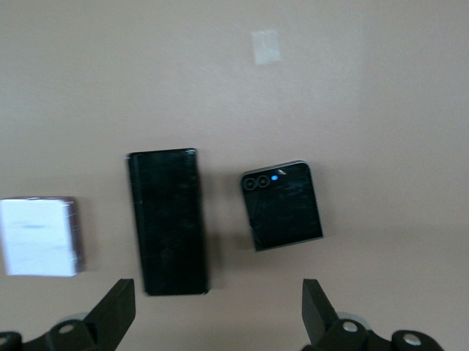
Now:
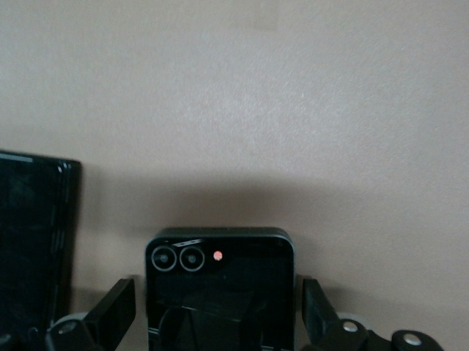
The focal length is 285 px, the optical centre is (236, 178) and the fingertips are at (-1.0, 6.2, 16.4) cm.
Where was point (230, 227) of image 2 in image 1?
[277, 164]
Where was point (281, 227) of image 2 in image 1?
[301, 159]
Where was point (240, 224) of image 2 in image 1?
[282, 162]
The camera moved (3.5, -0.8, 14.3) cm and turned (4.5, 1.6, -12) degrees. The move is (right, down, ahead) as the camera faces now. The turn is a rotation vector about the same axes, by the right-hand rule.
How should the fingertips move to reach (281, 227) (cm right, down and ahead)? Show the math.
Match in image 1: (301, 159)
Lens distortion: small
Without the rotation = (301, 159) rotated by (-4.5, -1.6, 12) degrees = (293, 194)
Disparity in y = 194 − 227 = -33 px
Pixels from centre = 194 − 178 = 16 px
Depth = (focal length × move down − pixels from centre × move ahead) / disparity = (285 × (-0.8) − 16 × 14.3) / (-33) = (-228 − 228.8) / (-33) = -456.8 / (-33) = 13.8 cm
Right of the camera = (x − centre x) × depth / focal length = (281 − 236) × 13.8 / 285 = 2.2 cm
Down from the camera = (y − centre y) × depth / focal length = (227 − 178) × 13.8 / 285 = 2.4 cm
From the fingertips = (right, down, depth) − fingertips = (2.2, 2.4, 13.8) − (-1.0, 6.2, 16.4) = (3.2, -3.8, -2.6) cm
Would the fingertips close on that exact spot? no
